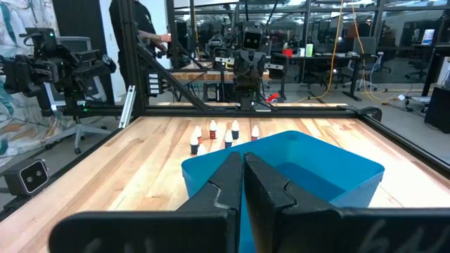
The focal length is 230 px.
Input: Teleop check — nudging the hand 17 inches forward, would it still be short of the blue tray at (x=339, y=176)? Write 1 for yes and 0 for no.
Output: 0
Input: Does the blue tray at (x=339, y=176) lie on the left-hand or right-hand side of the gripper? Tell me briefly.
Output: Right, judging by the image.
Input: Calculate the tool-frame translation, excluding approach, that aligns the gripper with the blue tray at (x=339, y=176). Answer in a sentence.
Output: Move the gripper 7.4 inches to the right and 6.4 inches down.
